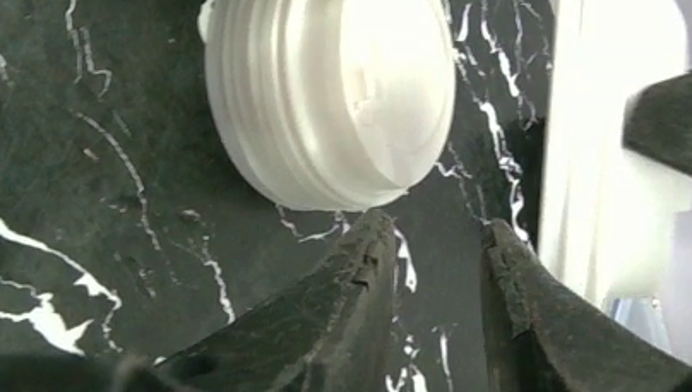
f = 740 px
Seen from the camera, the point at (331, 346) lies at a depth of 8.6 cm.
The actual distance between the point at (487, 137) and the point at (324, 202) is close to 15.7 cm.
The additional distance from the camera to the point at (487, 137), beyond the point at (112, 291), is 17.0 cm.
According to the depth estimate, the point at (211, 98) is 22.0 cm from the camera.
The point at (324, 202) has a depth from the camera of 23.3 cm.
